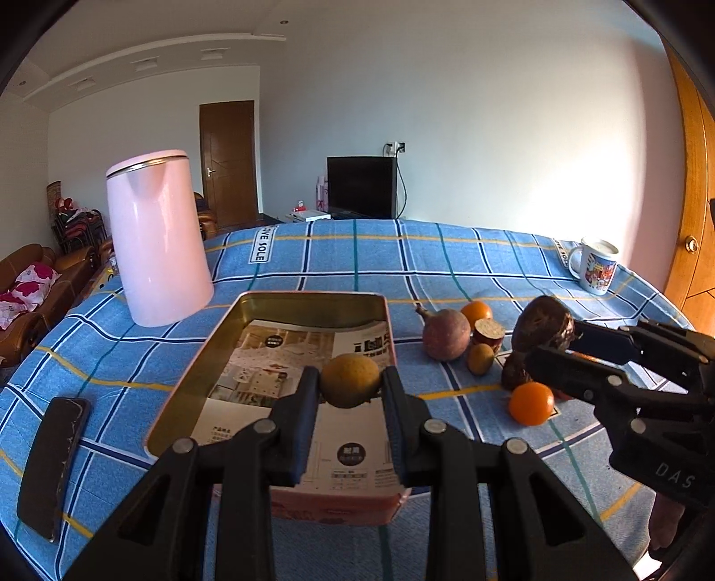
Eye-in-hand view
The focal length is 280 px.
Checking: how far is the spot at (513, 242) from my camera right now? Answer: 46.4 centimeters.
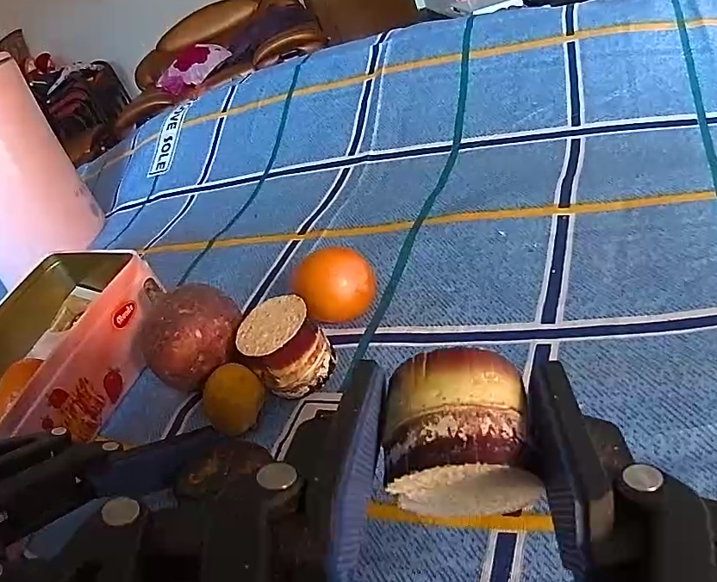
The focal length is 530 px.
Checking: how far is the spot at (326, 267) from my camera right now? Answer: 23.2 centimeters.
